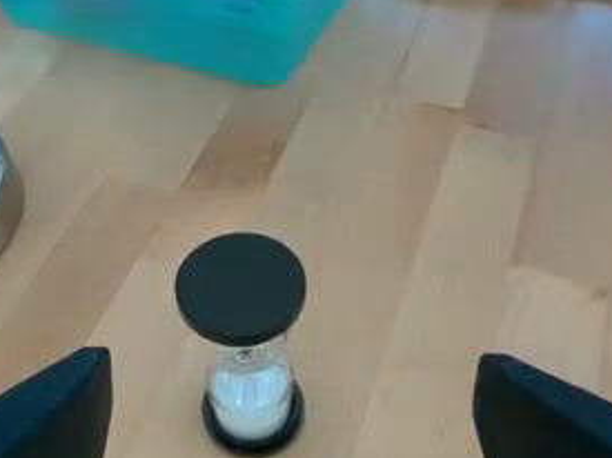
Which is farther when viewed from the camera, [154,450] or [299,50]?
[299,50]

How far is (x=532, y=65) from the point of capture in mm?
497

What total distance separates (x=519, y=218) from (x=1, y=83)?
1.159 feet

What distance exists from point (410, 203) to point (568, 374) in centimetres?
12.4

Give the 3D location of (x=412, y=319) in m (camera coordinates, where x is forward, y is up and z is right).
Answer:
(0.362, -0.045, 0.051)

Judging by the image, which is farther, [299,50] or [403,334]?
[299,50]

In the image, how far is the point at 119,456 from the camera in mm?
311

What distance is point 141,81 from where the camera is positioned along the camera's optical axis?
48.8cm

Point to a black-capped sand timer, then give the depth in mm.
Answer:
(243,343), 241 mm

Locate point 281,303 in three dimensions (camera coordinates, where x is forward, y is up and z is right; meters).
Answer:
(0.247, -0.026, -0.009)

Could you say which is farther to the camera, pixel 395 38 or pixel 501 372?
pixel 395 38

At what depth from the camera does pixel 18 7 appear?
1.702 feet

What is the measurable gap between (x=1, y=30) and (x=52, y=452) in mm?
527

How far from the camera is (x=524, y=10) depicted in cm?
53.8

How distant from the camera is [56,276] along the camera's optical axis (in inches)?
14.89

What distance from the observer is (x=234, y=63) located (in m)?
0.476

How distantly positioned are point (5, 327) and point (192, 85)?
21.2 cm

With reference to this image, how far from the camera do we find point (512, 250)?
39.3 centimetres
